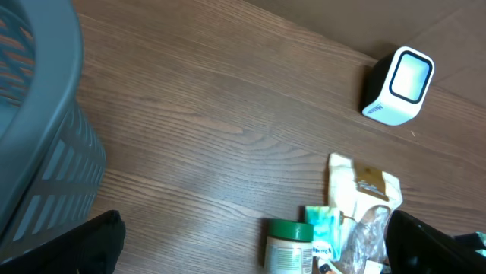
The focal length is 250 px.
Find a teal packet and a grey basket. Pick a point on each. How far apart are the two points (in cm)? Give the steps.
Teal packet: at (323, 216), depth ≈ 39.8 cm
Grey basket: at (36, 153), depth ≈ 11.6 cm
Gap across the image ≈ 25.7 cm
Depth gap = 39.8 - 11.6 = 28.2 cm
Total distance = √(gap across the image² + depth gap²) = √(25.7² + 28.2²) = 38.2 cm
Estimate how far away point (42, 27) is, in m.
0.127
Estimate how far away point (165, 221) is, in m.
0.360
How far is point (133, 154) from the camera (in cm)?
36.9
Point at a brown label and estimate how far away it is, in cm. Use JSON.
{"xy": [370, 181], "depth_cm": 44.5}
